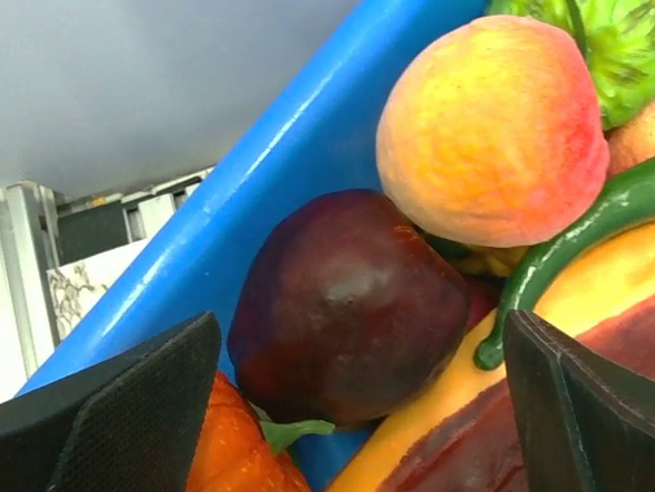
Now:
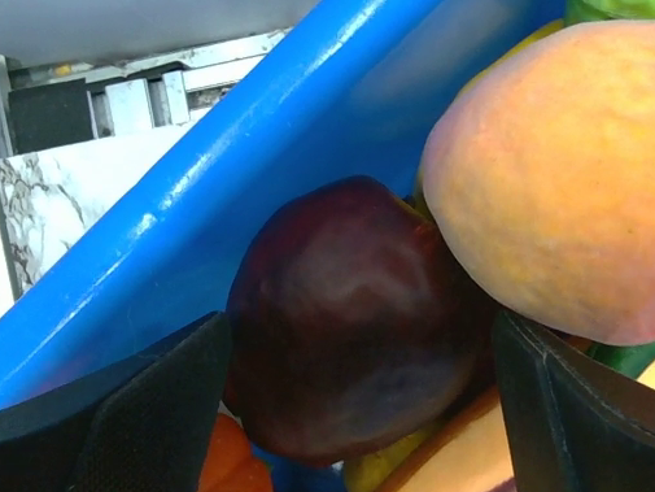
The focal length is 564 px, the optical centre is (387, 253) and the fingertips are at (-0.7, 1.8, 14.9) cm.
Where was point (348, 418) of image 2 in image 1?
[355, 393]
